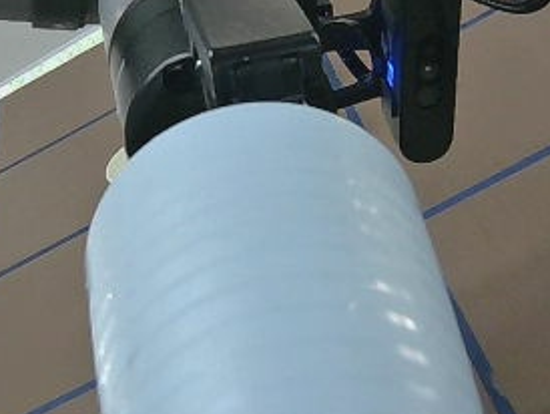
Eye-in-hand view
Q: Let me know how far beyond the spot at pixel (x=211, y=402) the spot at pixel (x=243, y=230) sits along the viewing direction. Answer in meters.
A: 0.022 m.
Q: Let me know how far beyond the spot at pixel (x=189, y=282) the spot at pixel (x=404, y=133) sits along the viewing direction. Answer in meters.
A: 0.205 m.
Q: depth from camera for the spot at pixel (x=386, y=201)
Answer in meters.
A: 0.180 m.
